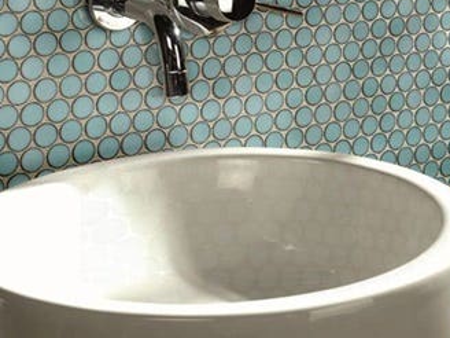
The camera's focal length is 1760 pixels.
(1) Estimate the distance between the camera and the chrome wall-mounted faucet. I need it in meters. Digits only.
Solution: 1.63
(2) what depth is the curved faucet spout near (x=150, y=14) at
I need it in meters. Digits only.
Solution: 1.55
